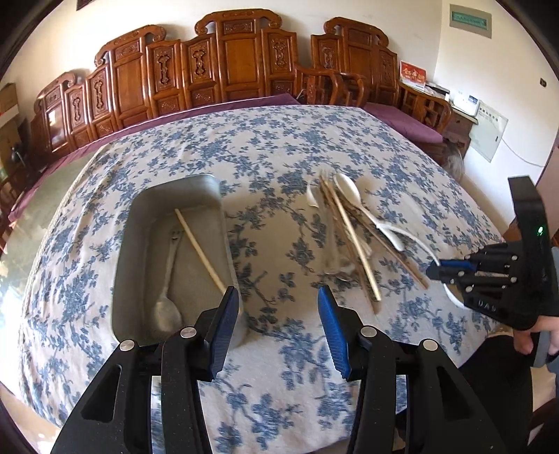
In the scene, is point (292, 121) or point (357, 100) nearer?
point (292, 121)

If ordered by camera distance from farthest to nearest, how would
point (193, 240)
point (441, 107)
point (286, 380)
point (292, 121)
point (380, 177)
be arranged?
point (441, 107) > point (292, 121) > point (380, 177) > point (193, 240) > point (286, 380)

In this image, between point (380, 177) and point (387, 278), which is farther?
point (380, 177)

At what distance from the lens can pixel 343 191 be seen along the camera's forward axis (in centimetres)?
31.1

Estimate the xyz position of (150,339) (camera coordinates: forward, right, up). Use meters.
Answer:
(0.174, -0.133, -0.105)

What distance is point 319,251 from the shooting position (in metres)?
0.254

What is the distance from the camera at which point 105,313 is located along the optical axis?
18.6 cm

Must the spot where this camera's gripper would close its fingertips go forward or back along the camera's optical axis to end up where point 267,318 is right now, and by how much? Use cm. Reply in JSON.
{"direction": "forward", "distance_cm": 7.0}

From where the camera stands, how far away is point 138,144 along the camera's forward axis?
48.0 centimetres

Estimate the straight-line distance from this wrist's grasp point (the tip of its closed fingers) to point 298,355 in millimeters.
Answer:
90

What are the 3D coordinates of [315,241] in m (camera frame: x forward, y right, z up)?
(0.264, 0.045, -0.005)

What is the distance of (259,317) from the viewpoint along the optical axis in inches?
7.93

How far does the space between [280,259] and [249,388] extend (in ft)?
0.474

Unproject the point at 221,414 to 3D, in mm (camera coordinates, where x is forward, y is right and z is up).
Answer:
(137, -51, -156)

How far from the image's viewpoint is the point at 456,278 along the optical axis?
163 millimetres

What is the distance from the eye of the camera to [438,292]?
0.701 ft

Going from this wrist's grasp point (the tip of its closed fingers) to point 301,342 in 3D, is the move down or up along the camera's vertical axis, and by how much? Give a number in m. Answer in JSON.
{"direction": "down", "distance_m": 0.065}

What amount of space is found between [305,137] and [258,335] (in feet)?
1.412

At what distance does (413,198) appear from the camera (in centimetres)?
33.1

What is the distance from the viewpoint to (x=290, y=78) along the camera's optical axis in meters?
1.061

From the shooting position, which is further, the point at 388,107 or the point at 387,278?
the point at 388,107

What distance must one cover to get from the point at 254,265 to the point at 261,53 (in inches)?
52.39

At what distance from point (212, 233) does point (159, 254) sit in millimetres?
77

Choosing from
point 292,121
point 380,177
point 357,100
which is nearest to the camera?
point 380,177

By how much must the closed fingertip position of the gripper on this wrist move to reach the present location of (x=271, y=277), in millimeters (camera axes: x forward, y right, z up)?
(101, -8, -8)

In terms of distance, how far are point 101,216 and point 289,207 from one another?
1.111ft

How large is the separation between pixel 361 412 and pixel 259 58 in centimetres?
145.2
